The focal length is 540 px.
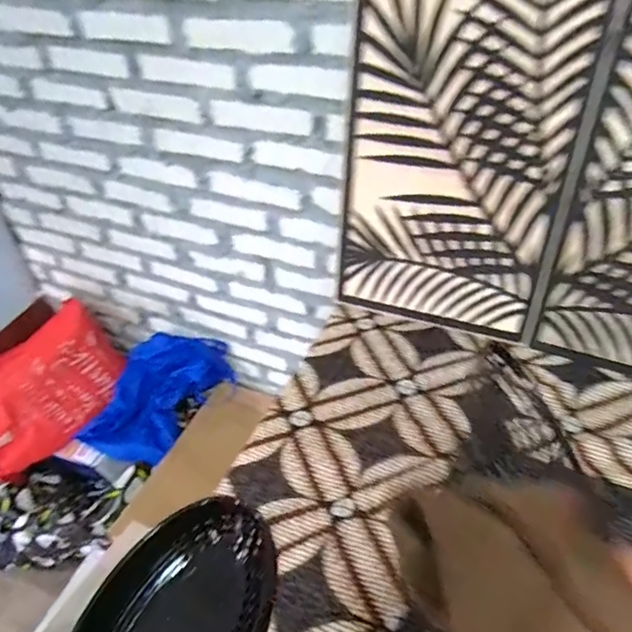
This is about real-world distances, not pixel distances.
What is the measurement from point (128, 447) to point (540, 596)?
117.4cm

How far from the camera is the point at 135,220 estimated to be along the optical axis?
116.1 cm

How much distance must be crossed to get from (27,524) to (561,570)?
4.124 ft

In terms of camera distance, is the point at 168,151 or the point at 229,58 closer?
the point at 229,58

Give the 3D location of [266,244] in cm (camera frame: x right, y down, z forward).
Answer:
(-10.0, -14.5, 108.3)

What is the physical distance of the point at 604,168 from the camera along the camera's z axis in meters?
0.66

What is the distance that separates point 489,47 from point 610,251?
30.0 centimetres

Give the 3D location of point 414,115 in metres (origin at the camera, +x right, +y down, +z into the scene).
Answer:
(0.129, -0.263, 0.703)

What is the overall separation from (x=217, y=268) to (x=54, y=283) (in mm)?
594

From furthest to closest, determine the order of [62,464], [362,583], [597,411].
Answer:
[62,464] > [597,411] > [362,583]

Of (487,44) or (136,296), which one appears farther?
(136,296)

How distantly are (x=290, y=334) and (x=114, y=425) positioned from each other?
1.585 ft

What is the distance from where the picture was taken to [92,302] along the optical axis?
146.6cm

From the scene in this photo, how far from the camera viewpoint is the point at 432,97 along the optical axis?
2.248ft

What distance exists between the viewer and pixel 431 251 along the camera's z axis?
78.3 centimetres

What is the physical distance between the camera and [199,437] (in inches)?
51.03

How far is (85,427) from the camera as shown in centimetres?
127.8

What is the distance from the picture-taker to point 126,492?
1.23 m

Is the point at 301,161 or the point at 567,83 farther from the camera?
the point at 301,161

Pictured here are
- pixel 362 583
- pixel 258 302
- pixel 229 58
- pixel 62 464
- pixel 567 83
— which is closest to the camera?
pixel 362 583

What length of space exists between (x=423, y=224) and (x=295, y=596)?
50.3 centimetres

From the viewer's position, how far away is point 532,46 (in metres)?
0.62

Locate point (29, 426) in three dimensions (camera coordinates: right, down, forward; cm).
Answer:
(-65.6, 25.2, 122.7)
